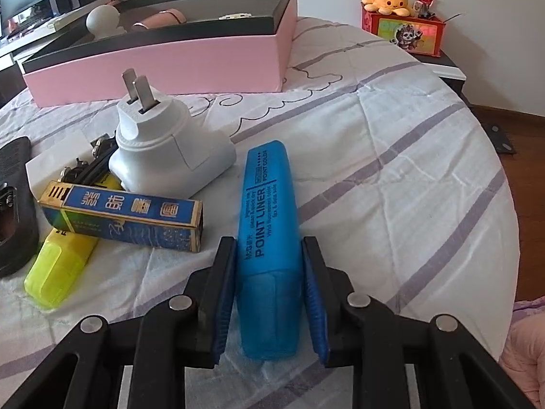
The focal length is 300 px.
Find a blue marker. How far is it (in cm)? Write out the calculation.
Location: (270, 265)
Edge pixels: (237, 250), (301, 250)
Apparent span = 301 - 237 = 64 px
Physical span ≈ 2.3 cm
Distance from the camera = focal length * physical span / apparent span = 300 * 2.3 / 64 = 10.8 cm
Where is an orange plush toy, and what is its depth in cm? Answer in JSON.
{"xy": [388, 0], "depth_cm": 91.4}
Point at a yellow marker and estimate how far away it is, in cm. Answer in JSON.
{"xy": [61, 259], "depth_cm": 11.0}
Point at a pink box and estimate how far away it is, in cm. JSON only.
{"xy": [241, 63], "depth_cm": 20.7}
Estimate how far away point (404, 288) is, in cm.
9.9
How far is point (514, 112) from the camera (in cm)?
128.7
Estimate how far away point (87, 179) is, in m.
0.139
